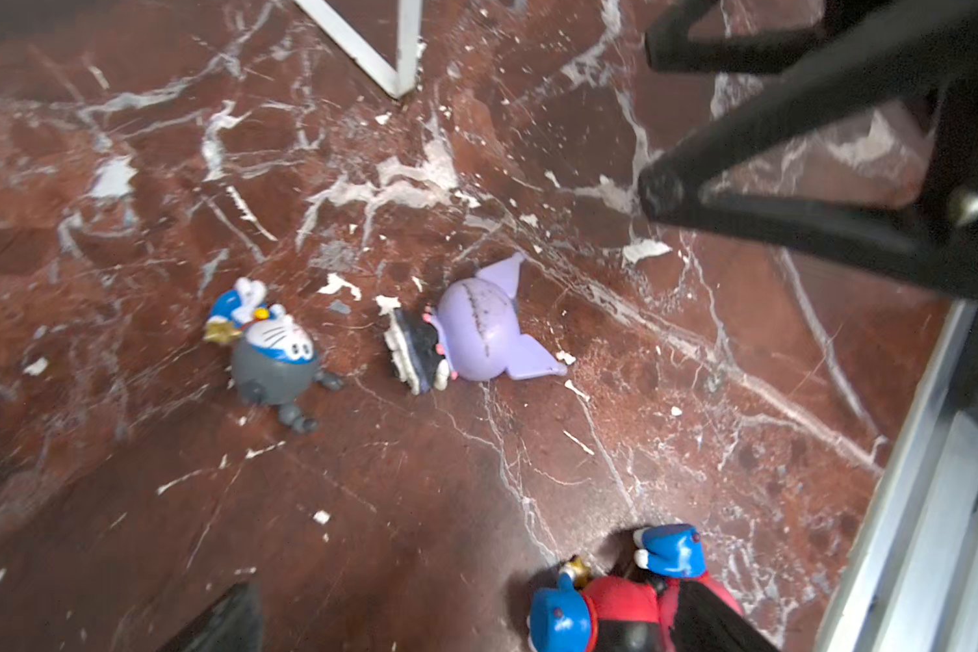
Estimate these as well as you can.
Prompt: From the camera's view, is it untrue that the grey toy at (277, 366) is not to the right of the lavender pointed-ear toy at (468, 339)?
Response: no

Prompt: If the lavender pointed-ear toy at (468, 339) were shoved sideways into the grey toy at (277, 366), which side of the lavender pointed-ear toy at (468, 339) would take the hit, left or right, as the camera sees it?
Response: left

